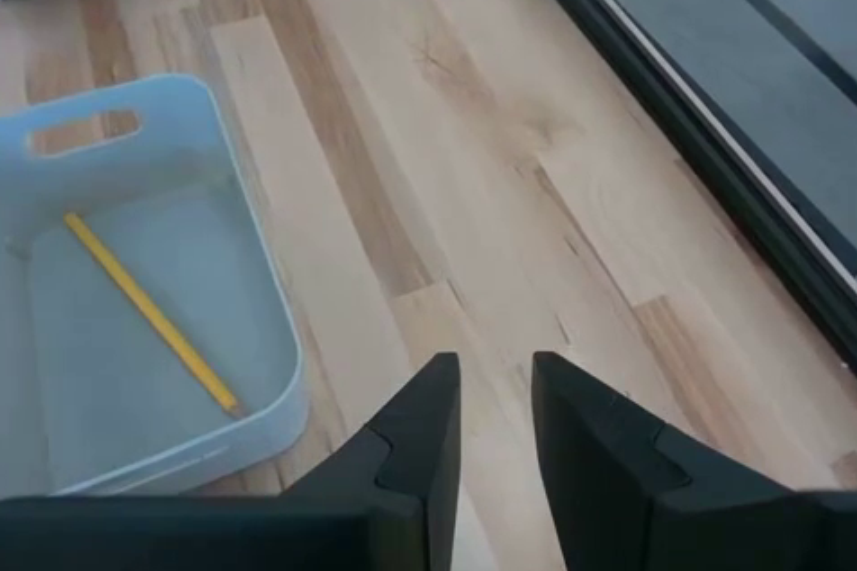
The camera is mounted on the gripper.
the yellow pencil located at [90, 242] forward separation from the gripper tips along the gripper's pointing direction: 22.5cm
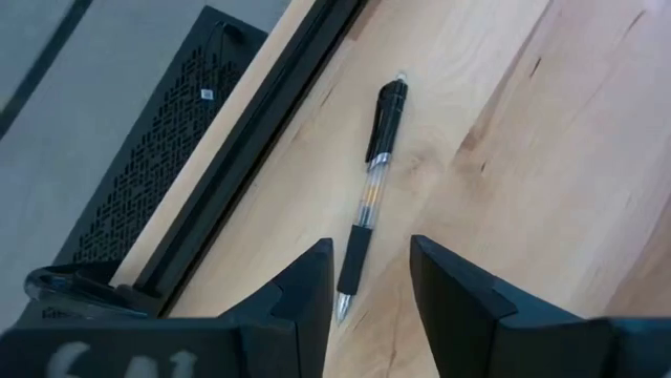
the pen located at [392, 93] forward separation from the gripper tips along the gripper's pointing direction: 10.5cm
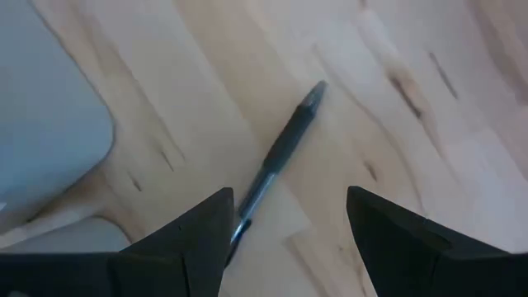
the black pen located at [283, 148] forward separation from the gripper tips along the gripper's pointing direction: 4.7cm
